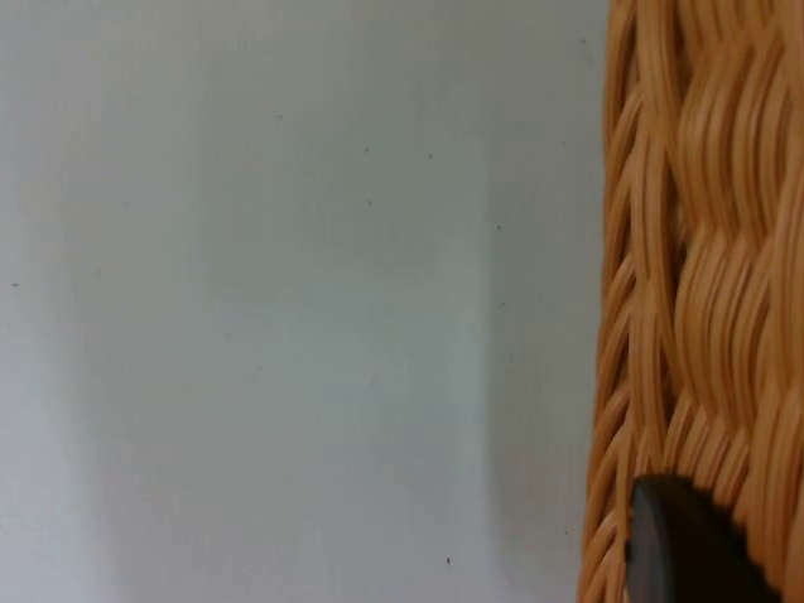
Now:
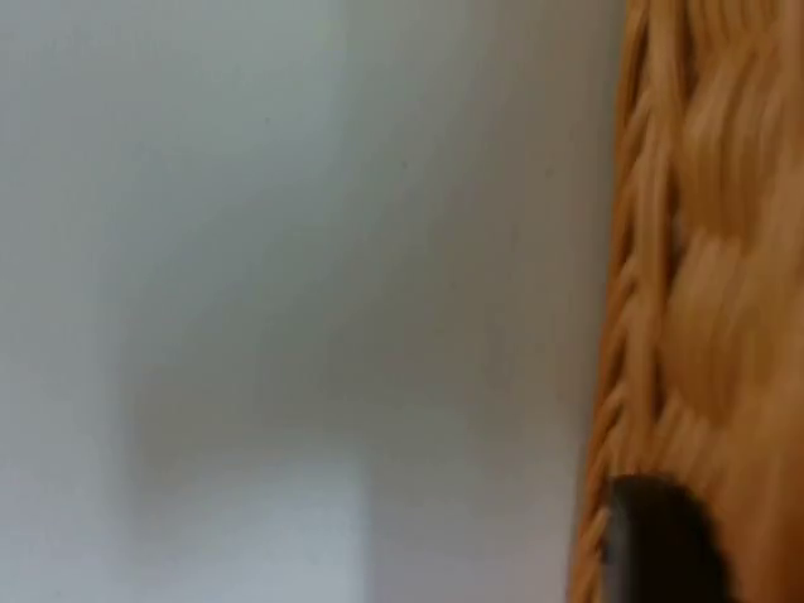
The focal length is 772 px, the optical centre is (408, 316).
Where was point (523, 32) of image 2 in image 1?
out of view
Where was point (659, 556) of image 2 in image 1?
on the gripper
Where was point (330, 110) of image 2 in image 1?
out of view
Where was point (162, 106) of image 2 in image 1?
out of view
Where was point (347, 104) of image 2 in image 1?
out of view
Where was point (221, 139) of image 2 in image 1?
out of view
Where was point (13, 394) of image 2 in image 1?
out of view
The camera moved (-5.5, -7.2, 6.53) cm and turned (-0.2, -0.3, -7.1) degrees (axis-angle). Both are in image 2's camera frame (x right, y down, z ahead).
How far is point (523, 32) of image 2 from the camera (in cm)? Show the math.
Match in image 1: out of view, so can't triangulate
Estimated depth ≈ 12.8 cm
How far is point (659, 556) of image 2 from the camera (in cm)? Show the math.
Match in image 1: it moves with the camera, so can't triangulate
Estimated depth ≈ 11.3 cm
